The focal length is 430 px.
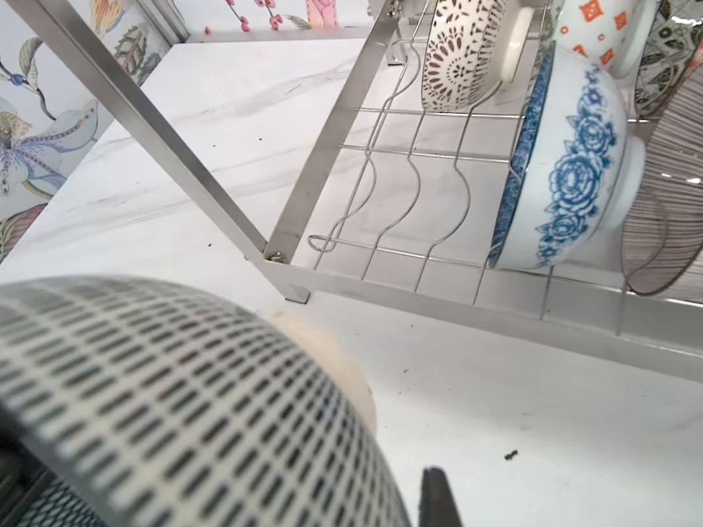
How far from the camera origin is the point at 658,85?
0.289 meters

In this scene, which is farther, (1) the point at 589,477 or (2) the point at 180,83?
(2) the point at 180,83

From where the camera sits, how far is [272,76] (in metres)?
0.522

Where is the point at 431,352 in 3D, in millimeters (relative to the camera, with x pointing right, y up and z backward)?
(55, -56, -291)

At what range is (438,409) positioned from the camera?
27.1 cm

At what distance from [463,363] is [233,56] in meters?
0.492

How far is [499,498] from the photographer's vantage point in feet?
0.773

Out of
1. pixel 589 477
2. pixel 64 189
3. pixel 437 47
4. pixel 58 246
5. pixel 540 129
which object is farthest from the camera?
pixel 64 189

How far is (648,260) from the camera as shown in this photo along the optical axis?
0.750ft

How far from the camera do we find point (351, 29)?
0.544m

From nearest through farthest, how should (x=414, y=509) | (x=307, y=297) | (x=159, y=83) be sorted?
(x=414, y=509) < (x=307, y=297) < (x=159, y=83)

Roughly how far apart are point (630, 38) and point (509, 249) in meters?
0.157

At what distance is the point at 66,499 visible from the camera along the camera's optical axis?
120mm

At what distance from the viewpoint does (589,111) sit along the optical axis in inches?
7.04

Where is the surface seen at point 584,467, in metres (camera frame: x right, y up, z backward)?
(0.126, -0.103, -0.227)

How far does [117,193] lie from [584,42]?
0.492m

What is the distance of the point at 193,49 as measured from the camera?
24.58 inches

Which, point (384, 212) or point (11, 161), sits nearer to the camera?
point (384, 212)

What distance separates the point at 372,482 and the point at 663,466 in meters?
0.224

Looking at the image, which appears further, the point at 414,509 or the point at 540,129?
the point at 414,509

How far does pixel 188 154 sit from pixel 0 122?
0.482 meters

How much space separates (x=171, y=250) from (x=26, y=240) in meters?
0.226

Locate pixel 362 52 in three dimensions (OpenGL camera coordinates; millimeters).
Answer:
(10, 170, -363)
